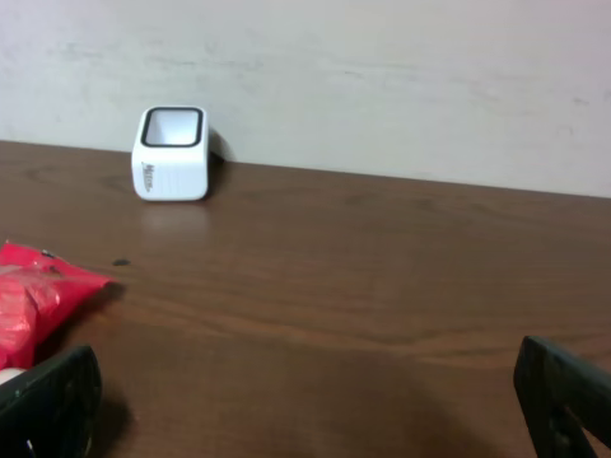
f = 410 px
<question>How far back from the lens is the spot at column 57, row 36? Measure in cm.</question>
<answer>54.7 centimeters.</answer>
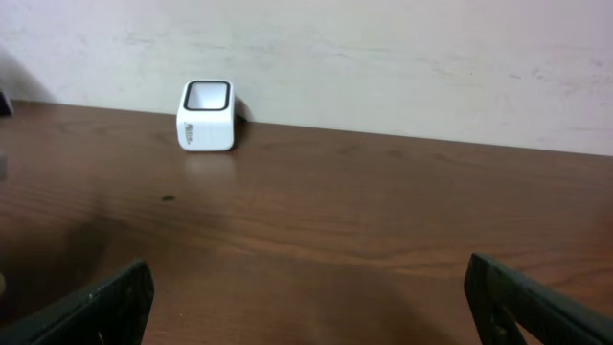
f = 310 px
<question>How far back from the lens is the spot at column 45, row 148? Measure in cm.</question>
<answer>49.2 centimeters.</answer>
